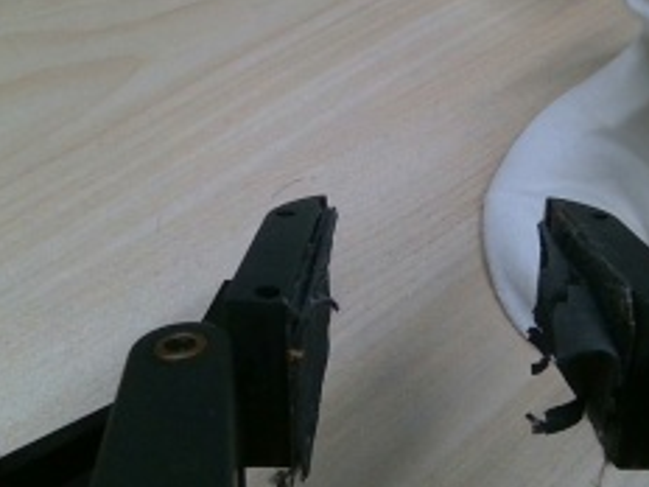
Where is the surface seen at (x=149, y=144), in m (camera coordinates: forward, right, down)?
(0.159, -0.044, -0.025)

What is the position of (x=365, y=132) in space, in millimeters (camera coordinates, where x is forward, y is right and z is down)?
(164, 11, -30)

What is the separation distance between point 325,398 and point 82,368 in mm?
50

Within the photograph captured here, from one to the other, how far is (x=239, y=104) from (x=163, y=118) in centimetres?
2.0

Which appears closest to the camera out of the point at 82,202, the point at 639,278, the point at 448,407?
the point at 639,278

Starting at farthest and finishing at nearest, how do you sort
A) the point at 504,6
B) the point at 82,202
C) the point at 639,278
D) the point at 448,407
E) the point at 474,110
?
the point at 504,6 > the point at 474,110 > the point at 82,202 > the point at 448,407 > the point at 639,278

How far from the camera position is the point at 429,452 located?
0.123m

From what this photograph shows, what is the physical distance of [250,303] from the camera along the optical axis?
0.066m

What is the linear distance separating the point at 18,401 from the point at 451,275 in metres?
0.095

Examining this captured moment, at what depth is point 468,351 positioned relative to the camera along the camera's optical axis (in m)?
0.134

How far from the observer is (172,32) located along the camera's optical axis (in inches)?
7.07

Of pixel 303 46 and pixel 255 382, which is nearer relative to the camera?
pixel 255 382

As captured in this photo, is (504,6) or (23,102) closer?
(23,102)

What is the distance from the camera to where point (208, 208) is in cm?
15.0

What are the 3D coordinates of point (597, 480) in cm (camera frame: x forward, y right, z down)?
(12.1, 5.6, 4.9)

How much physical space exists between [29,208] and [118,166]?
0.86 inches

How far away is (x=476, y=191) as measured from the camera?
15.6cm

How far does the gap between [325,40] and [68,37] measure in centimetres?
7.2

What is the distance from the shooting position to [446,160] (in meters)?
0.161

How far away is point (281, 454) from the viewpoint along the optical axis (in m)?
0.069

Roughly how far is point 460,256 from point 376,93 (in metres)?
0.055

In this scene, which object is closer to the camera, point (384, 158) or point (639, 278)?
point (639, 278)

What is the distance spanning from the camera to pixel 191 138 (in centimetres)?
16.0
